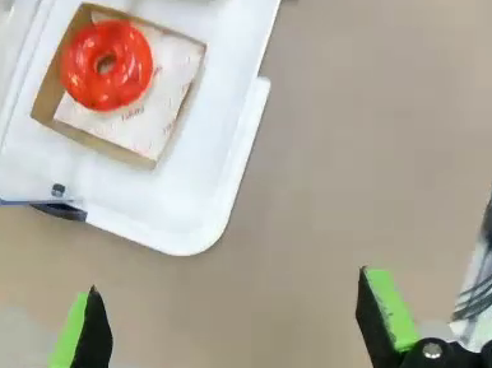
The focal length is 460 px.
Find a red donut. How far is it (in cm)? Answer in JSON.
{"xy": [106, 66], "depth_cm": 43.9}
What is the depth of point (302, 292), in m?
0.418
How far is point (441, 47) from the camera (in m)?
0.411
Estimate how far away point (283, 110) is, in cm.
43.3
